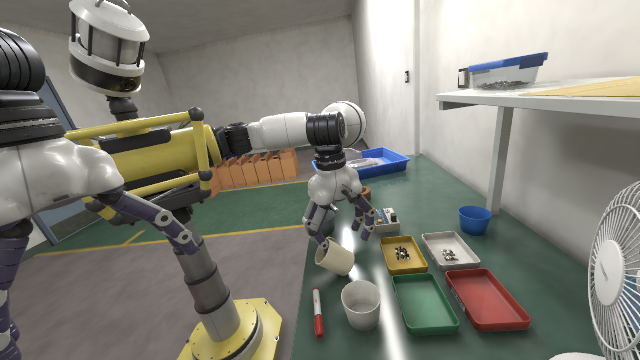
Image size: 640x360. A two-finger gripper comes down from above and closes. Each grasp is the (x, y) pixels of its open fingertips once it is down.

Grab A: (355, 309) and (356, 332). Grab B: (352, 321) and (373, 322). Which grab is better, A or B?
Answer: A

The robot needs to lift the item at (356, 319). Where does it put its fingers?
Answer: [[346, 322], [382, 315]]

